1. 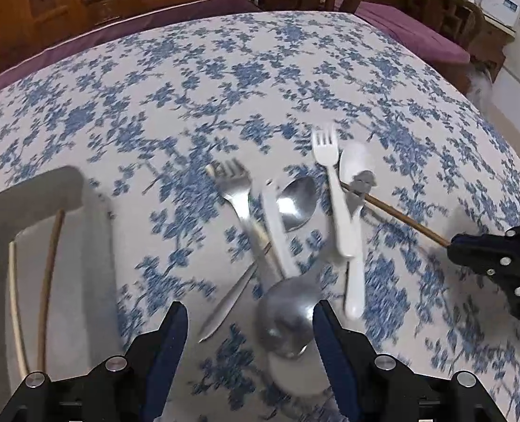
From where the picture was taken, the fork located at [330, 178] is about 25.7 centimetres away.
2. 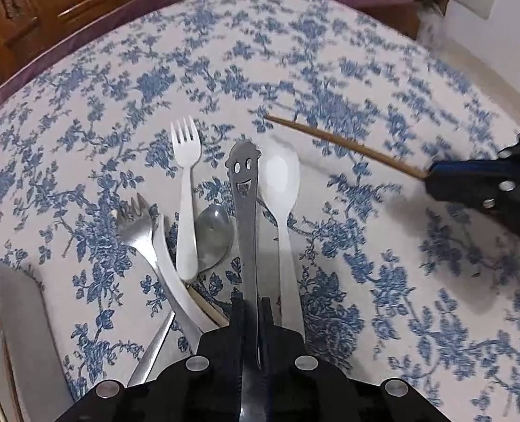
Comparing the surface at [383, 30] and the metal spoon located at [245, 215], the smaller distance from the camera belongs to the metal spoon located at [245, 215].
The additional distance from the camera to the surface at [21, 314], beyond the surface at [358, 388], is 7.6 centimetres.
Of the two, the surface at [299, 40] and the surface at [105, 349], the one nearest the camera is the surface at [105, 349].
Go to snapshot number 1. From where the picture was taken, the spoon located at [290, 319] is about 17.8 centimetres away.
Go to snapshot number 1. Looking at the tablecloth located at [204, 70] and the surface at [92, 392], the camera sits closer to the surface at [92, 392].
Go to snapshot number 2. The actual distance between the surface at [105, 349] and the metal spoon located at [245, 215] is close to 14.0 centimetres.
